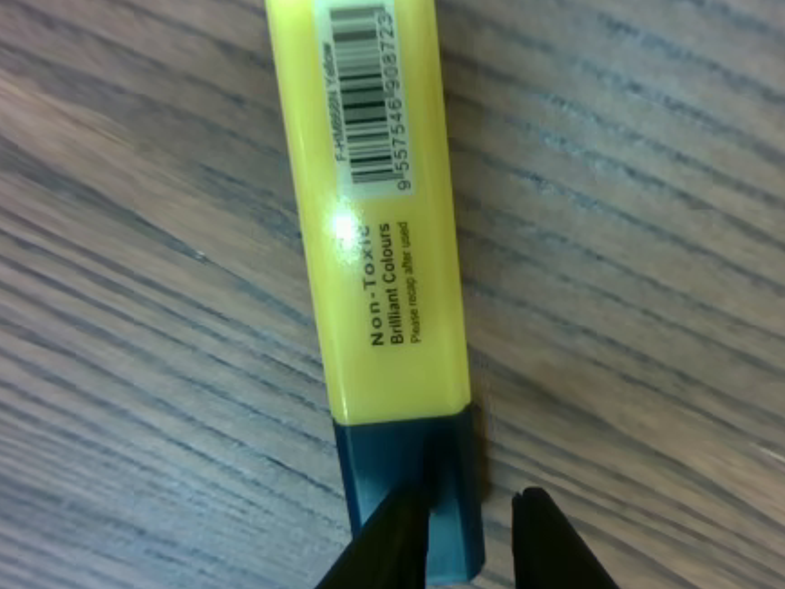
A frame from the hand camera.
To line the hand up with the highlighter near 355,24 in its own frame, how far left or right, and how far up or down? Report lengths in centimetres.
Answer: You'd move 1.7 centimetres left and 7.2 centimetres up.
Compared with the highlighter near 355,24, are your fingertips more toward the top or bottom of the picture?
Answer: The fingertips are nearer the bottom of the picture than the highlighter near 355,24.
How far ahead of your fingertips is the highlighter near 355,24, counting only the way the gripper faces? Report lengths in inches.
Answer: 0.7 inches ahead.
